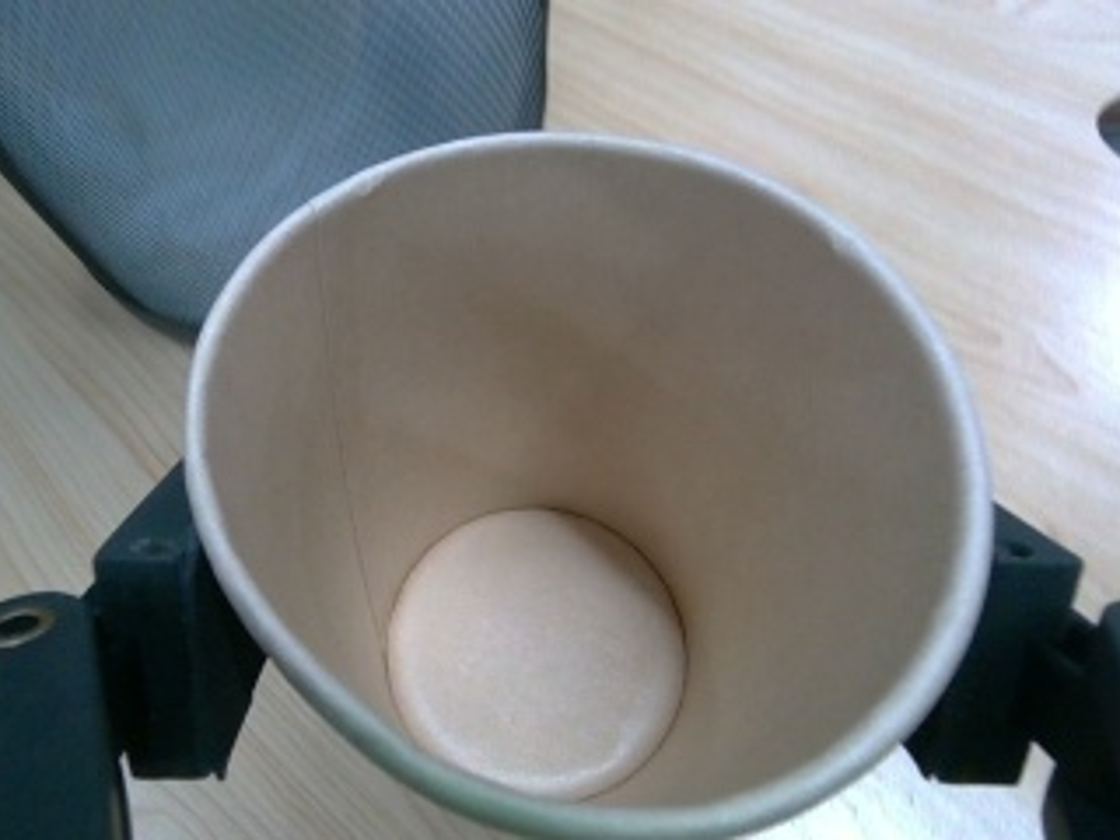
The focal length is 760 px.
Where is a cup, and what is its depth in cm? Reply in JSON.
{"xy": [589, 474], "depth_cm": 15.9}
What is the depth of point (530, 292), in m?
0.110
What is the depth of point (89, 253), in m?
0.252
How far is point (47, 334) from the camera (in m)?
0.292
